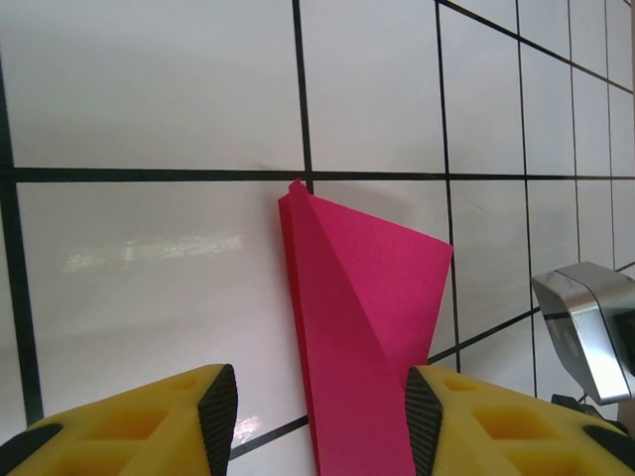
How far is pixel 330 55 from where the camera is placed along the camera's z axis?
17.0 cm

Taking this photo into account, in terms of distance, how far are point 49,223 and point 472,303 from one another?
22.1cm

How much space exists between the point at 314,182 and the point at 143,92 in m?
0.072

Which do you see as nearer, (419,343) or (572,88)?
(419,343)

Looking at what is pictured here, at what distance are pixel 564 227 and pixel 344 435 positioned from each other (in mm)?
274

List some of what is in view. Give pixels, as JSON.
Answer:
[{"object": "magenta paper", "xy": [367, 288]}]

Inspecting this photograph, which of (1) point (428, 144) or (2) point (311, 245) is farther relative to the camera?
(1) point (428, 144)

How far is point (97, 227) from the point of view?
115mm

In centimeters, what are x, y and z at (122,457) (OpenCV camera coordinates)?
(-2.9, 3.3, 5.9)

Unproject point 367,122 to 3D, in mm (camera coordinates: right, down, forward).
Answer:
(24, -55, 184)

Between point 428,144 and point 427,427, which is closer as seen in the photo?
point 427,427

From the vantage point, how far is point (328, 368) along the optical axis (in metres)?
0.159

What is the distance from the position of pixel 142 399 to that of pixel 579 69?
436 millimetres

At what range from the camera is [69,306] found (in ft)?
0.361

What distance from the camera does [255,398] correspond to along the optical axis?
0.147 meters

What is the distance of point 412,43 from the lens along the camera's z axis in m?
0.205

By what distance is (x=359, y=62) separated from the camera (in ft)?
0.594

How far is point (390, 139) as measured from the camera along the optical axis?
19.4cm
